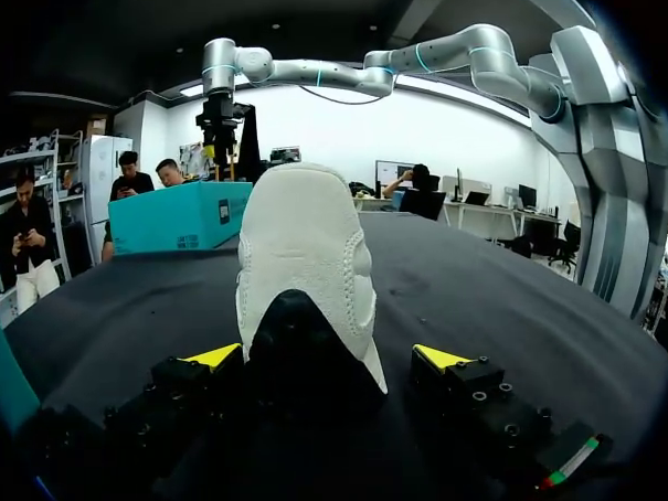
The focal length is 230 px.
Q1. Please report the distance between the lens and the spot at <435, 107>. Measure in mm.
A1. about 2896 millimetres

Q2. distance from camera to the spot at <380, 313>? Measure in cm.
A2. about 20.8 centimetres

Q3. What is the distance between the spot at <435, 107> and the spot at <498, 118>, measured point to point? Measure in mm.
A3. about 1396 millimetres

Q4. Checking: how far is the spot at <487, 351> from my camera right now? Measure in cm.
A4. about 14.1 centimetres

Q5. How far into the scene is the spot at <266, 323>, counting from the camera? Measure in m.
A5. about 0.084 metres

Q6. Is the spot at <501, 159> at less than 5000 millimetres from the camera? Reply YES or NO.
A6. YES

